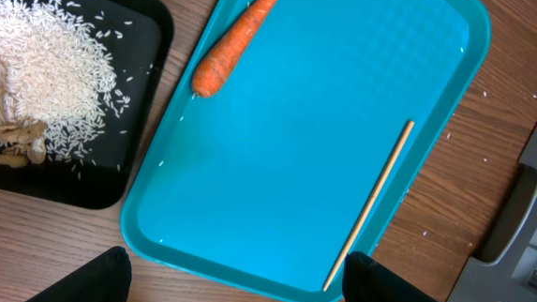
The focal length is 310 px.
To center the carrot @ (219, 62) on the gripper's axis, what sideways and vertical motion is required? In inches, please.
left: 0.6 in; up: 1.0 in
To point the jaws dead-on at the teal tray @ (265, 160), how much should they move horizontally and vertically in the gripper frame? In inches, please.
right: 1.2 in; down: 3.2 in
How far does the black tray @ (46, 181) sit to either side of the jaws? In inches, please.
left: 7.0 in
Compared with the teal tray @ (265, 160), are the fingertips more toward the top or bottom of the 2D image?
bottom
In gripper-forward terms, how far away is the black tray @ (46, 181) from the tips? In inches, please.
6.7 in
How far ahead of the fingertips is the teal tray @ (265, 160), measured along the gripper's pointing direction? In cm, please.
23.0 cm
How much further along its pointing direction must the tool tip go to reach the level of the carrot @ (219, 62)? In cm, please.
21.5 cm
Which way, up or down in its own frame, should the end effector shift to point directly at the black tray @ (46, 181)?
down
